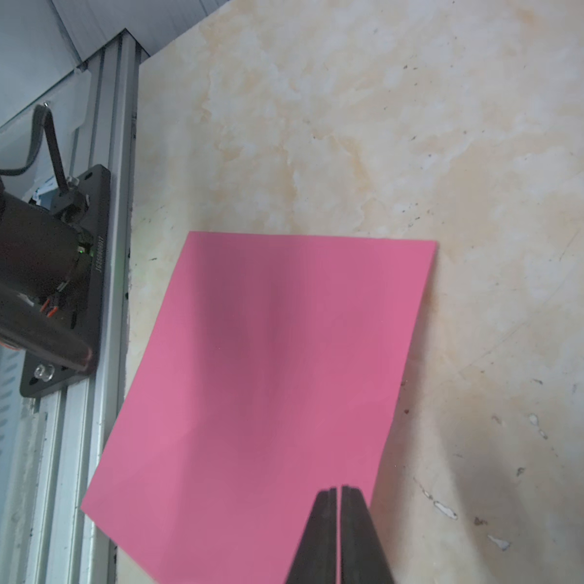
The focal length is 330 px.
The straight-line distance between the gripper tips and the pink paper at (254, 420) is 0.10 m.
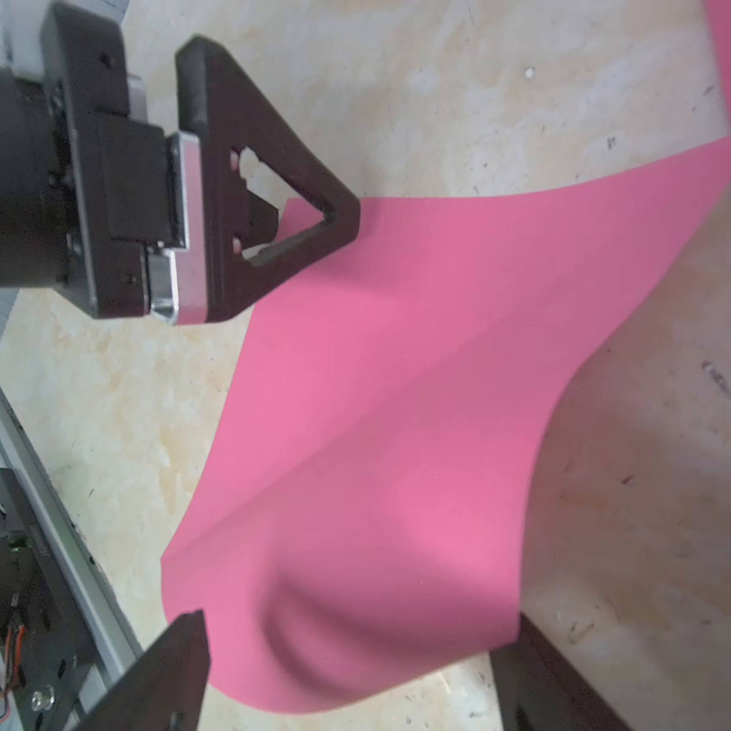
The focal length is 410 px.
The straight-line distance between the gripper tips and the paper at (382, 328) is 0.10 m.
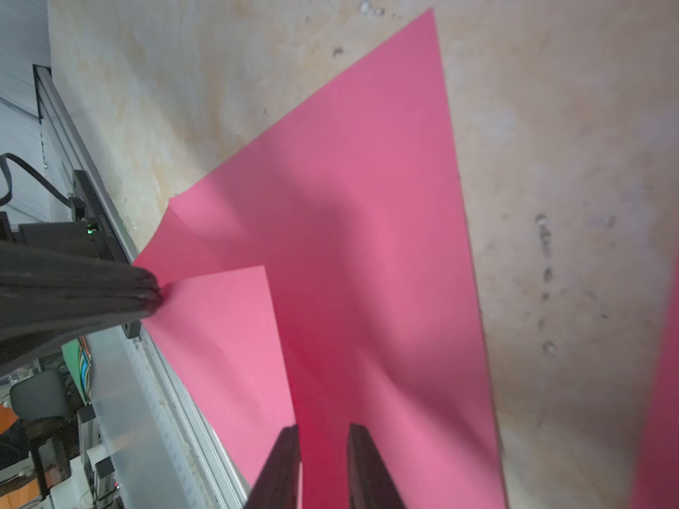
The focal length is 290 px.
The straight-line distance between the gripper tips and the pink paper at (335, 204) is 0.08 m.
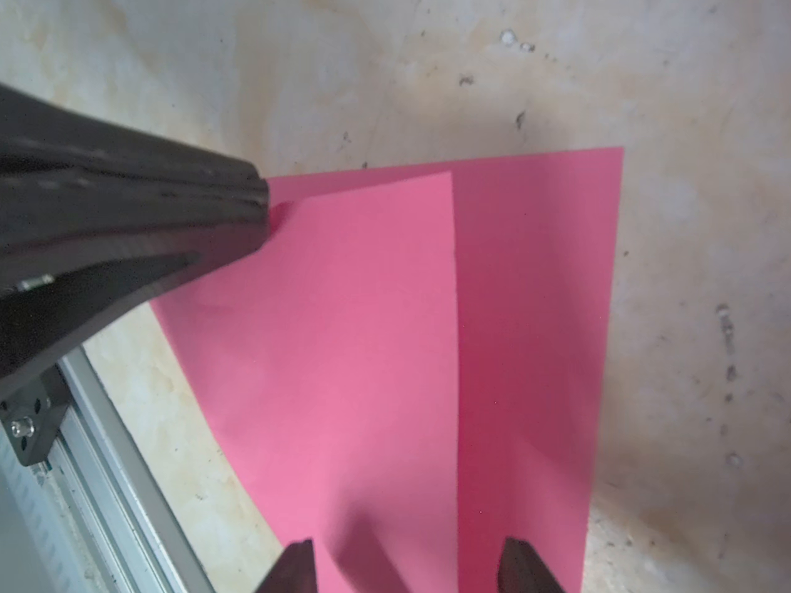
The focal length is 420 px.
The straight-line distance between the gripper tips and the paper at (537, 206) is 0.08 m.
